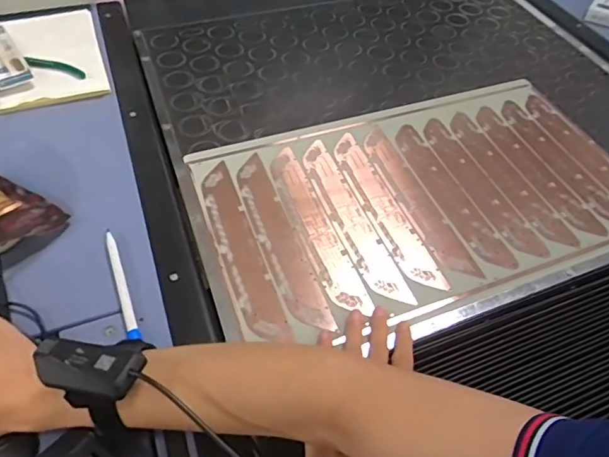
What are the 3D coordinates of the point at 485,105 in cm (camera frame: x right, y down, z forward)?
(25.5, -17.4, 67.2)

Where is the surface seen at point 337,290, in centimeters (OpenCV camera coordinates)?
(3.4, 6.2, 49.4)

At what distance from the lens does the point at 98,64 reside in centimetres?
72.5

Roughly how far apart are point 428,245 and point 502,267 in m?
0.08

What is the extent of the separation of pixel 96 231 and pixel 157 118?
194mm

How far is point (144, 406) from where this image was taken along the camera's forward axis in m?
0.36

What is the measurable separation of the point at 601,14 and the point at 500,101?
0.34 metres

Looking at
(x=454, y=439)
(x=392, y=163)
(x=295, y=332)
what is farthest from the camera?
(x=392, y=163)

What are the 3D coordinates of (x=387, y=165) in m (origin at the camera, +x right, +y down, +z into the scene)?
(0.103, -0.079, 0.604)

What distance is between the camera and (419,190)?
1.877 ft

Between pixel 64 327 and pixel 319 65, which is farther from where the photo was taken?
pixel 319 65

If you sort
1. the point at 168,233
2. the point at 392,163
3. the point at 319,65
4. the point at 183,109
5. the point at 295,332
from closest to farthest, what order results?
the point at 295,332, the point at 168,233, the point at 392,163, the point at 183,109, the point at 319,65

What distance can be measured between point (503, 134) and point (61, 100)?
58.6cm

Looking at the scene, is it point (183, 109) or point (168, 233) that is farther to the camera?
point (183, 109)

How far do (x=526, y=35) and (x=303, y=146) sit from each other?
0.46 m

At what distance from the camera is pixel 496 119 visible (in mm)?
654

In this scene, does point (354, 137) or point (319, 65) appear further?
point (319, 65)

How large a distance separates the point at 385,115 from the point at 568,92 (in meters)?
0.30

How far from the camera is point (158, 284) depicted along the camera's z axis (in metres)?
0.50

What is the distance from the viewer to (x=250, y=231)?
539 mm

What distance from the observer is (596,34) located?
80.8 centimetres

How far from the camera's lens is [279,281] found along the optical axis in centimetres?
49.9

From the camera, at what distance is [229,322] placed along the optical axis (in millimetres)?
469
